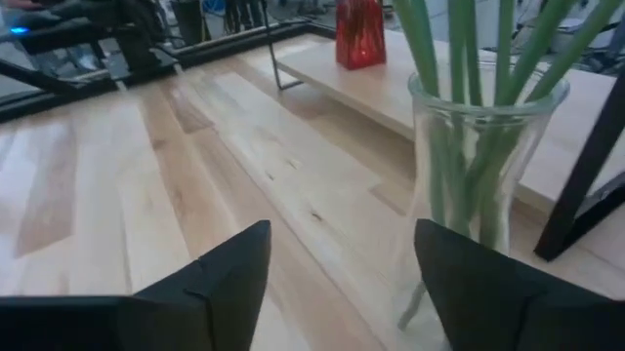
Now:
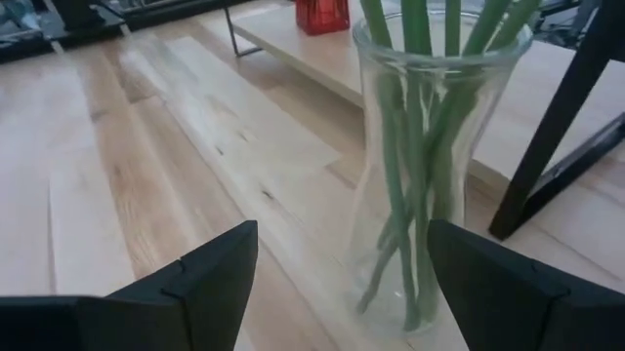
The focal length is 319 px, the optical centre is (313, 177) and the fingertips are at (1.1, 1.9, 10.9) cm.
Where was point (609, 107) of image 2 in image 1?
out of view
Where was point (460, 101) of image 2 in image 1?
[501, 144]
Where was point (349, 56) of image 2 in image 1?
[386, 87]
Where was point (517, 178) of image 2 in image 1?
[562, 200]
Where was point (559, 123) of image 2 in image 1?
[598, 152]
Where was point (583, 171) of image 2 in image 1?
out of view
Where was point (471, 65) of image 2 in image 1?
[511, 114]
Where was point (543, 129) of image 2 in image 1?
[584, 157]
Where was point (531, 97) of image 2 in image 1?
[572, 125]
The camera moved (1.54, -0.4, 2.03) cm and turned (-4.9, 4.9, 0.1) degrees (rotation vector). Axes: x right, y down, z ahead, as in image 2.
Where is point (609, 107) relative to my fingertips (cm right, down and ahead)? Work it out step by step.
Match in image 1: out of view, so can't triangulate
Depth ≈ 22.1 cm
Right of the camera ≈ 20.8 cm
Down from the camera ≈ -4.9 cm
Offset = (right, down, depth) - fingertips = (20.8, -4.9, 22.1) - (1.1, 1.9, 10.9) = (19.7, -6.8, 11.2) cm
Between the fingers? no
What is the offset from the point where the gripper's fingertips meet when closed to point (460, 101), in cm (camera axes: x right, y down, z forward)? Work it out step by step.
Match in image 1: (501, 144)
Lens distortion: too large to triangulate
Depth ≈ 9.9 cm
Right of the camera = (x - centre x) * depth / focal length = (460 - 313) * 9.9 / 319 = 4.6 cm
Down from the camera = (y - centre y) * depth / focal length = (101 - 177) * 9.9 / 319 = -2.4 cm
Offset = (right, down, depth) - fingertips = (4.6, -2.4, 9.9) - (1.1, 1.9, 10.9) = (3.5, -4.3, -1.0) cm
Between the fingers? no
